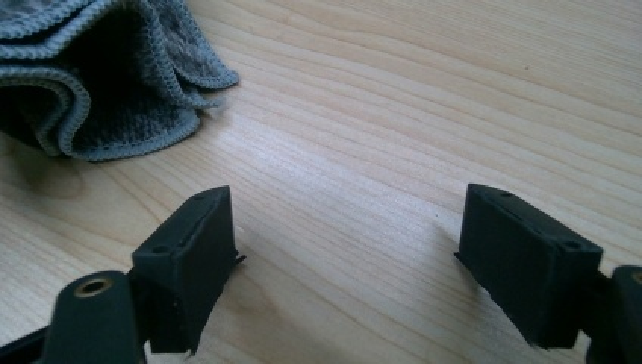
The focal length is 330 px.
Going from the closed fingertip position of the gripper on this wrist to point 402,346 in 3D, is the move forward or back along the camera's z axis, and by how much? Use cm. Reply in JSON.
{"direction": "back", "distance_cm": 1.8}

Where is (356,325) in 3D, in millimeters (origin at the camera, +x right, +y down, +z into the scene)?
(11, 43, 98)

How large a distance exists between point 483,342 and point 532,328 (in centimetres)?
3.3

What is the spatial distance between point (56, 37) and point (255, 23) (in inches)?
3.67

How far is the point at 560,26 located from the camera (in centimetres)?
16.2

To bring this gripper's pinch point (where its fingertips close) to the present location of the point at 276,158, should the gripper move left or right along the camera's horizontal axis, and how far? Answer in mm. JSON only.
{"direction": "left", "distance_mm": 26}

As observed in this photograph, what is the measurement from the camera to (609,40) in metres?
0.16

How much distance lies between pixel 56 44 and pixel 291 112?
0.08 m

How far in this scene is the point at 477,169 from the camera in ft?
0.41

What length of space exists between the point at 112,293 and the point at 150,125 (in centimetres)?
8.9

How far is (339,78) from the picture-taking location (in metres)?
0.15

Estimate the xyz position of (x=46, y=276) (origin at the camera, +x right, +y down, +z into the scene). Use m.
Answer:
(-0.086, 0.030, 0.102)

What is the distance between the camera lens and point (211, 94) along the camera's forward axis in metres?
0.14

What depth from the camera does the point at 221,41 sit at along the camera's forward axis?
0.517 feet

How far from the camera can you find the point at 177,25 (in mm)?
144

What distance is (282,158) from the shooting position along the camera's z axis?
0.413ft

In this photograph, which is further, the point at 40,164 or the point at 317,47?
the point at 317,47

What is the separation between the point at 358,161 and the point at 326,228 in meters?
0.03

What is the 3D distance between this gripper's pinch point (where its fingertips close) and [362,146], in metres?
0.03

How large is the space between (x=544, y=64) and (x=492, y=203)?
0.365 feet

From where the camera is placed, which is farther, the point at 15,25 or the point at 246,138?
the point at 246,138

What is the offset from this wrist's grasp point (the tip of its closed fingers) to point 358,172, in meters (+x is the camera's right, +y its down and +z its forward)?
(0.005, -0.010, 0.011)

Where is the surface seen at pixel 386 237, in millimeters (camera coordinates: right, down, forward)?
(22, 19, 111)

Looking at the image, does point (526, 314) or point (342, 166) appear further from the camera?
point (342, 166)

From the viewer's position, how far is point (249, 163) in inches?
4.91

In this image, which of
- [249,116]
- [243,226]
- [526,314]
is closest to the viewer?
[526,314]

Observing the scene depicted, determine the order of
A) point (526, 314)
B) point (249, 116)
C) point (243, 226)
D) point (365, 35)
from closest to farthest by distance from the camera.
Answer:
point (526, 314) < point (243, 226) < point (249, 116) < point (365, 35)
